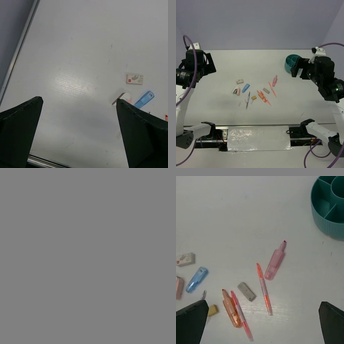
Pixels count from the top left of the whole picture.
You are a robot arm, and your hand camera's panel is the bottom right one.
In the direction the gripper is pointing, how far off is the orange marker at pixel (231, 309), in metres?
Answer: Approximately 0.192 m.
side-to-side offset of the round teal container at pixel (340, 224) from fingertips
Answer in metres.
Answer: Right by 0.152 m.
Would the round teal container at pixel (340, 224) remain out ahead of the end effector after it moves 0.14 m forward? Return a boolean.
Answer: True
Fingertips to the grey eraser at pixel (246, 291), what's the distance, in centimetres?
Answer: Approximately 37.3 cm.
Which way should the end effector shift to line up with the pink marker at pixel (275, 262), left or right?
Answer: Right.
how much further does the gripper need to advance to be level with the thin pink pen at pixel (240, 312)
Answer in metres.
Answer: Approximately 0.186 m.
